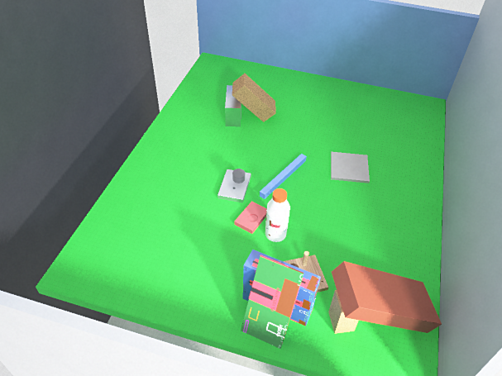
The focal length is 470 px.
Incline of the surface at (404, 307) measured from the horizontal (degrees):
31
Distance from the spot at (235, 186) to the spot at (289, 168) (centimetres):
15.2
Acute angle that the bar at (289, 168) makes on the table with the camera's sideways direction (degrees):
51
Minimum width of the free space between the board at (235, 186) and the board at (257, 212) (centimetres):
2.0
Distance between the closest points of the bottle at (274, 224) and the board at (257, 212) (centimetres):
2.0
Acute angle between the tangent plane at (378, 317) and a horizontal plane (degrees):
90
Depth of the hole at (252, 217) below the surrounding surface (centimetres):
0.4
